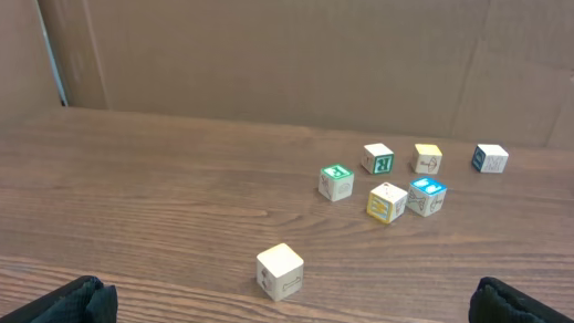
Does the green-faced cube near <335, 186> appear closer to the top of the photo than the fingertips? yes
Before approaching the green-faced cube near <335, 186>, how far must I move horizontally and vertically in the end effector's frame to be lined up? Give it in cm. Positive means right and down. (+6.5, +12.7)
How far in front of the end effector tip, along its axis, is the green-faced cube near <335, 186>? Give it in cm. 29.6
